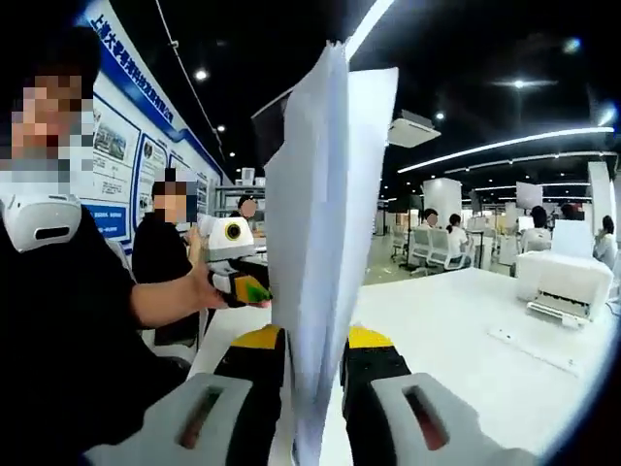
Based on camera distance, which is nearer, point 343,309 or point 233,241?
point 343,309

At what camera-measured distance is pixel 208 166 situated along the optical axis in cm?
402.7

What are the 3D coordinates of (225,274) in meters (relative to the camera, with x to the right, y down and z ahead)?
(-0.109, 0.048, 0.239)

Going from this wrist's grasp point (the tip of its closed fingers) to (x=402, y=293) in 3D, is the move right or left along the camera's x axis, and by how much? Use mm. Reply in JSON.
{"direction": "right", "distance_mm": 286}

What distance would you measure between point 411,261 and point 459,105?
3054mm

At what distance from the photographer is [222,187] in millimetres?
4616

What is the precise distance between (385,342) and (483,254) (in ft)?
13.72

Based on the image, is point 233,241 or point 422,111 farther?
point 422,111

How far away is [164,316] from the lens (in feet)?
0.97

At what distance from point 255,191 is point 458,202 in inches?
239.76

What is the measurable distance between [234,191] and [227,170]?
921 millimetres

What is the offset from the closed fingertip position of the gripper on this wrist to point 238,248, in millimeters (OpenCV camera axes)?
(-122, -37, 168)

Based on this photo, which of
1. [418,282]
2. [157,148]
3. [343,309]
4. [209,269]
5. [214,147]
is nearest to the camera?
[343,309]

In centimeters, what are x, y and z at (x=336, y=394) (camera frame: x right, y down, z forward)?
(3.3, 21.5, 21.4)

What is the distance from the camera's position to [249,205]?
8.576ft

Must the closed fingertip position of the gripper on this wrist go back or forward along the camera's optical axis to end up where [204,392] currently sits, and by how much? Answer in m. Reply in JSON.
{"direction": "back", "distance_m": 0.082}

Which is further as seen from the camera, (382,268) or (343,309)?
(382,268)

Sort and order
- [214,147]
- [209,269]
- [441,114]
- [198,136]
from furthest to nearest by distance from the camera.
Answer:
[214,147] > [198,136] > [441,114] > [209,269]

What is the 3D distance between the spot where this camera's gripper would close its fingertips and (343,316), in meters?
0.06

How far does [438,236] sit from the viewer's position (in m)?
2.78

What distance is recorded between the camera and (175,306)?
297 millimetres

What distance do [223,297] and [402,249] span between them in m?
4.90

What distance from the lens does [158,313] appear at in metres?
0.29

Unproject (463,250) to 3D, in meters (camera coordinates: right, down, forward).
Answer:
(2.386, 0.237, 2.561)

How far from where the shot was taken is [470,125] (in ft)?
8.04

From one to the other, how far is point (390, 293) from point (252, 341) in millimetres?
613

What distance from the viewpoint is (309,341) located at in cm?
7.9
